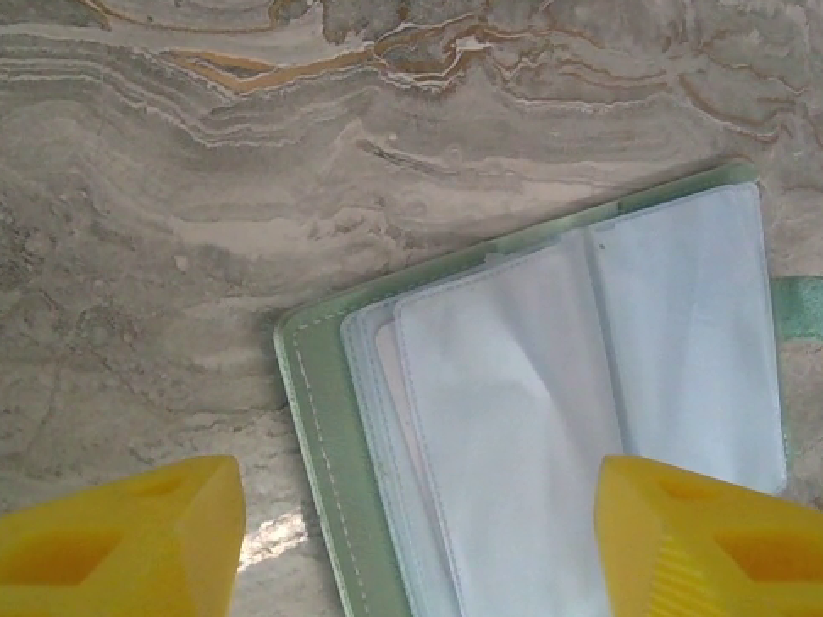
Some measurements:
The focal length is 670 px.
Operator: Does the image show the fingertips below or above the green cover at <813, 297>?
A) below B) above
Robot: A)
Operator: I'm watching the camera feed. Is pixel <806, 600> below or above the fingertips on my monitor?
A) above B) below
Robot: B)
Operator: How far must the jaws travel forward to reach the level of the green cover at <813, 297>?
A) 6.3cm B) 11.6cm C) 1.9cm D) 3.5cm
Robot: B)
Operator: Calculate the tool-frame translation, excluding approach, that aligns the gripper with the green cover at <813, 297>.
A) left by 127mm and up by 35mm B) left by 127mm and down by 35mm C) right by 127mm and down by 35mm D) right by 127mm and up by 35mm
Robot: C)
